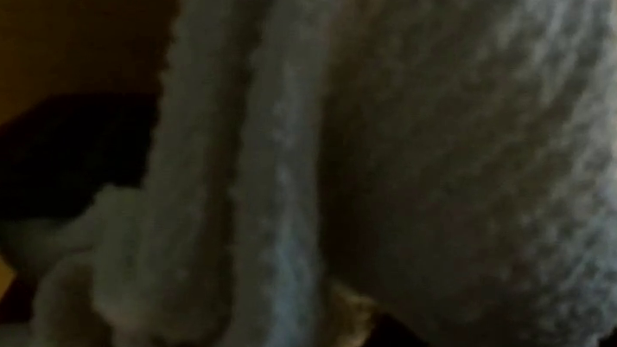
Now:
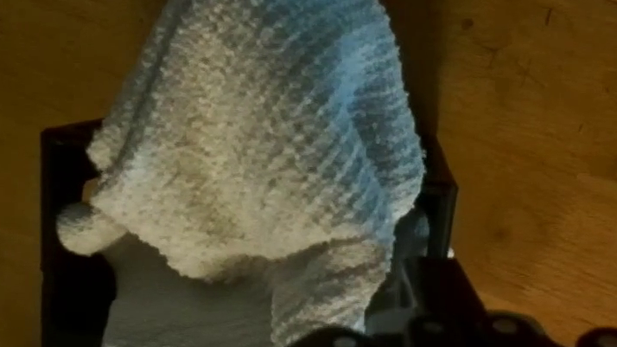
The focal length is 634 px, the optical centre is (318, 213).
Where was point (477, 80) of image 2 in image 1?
out of view
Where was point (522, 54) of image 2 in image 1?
out of view
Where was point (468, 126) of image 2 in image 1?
out of view
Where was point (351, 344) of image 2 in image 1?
on the gripper
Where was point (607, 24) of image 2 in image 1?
out of view
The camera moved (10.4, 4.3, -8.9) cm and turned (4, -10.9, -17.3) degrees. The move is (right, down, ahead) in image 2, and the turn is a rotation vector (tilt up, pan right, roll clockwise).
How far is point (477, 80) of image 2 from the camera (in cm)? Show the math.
In image 1: out of view, so can't triangulate
Depth by eye ≈ 30.7 cm
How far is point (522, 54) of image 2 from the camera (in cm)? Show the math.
In image 1: out of view, so can't triangulate
Depth by eye ≈ 30.1 cm
